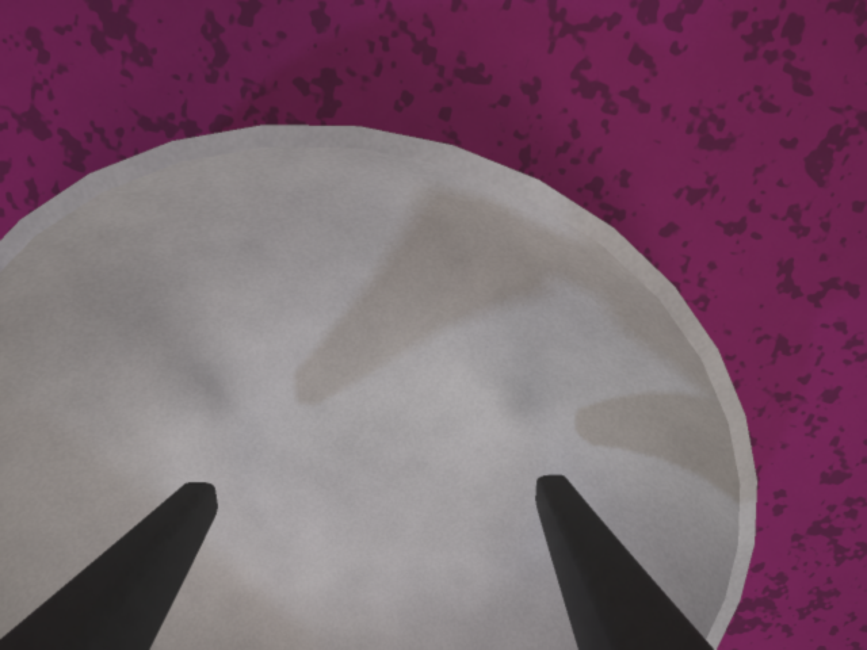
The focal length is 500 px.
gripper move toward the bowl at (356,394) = Left 0.6 cm; up 1.2 cm; forward 2.2 cm
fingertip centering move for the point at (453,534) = Right 1.8 cm; down 2.9 cm
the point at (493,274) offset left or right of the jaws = Right 2.5 cm
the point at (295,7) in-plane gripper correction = Left 1.5 cm; up 9.7 cm
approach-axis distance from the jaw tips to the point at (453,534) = 2.2 cm
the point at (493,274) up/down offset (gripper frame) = Up 4.5 cm
